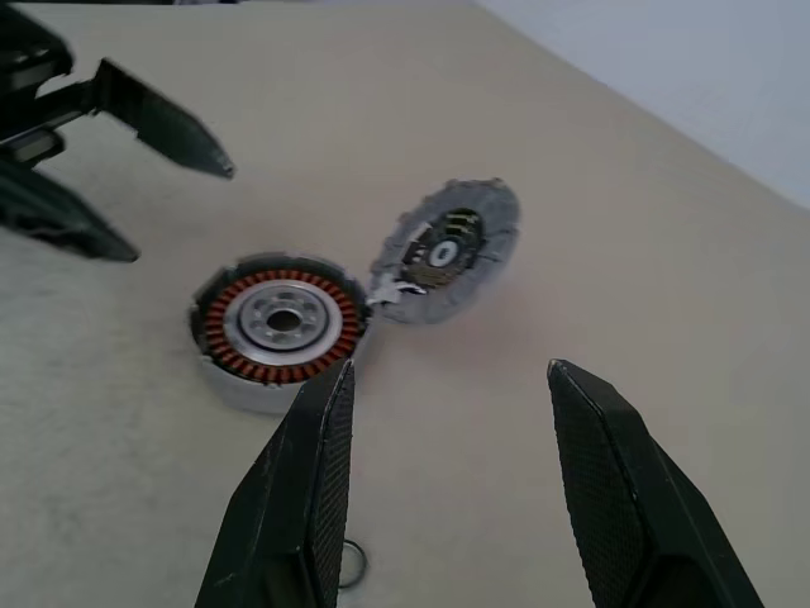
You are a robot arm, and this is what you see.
**Looking at this picture, how long is the lid? Roughly is fine. Reply in plain English.**
I'd guess 3 in.

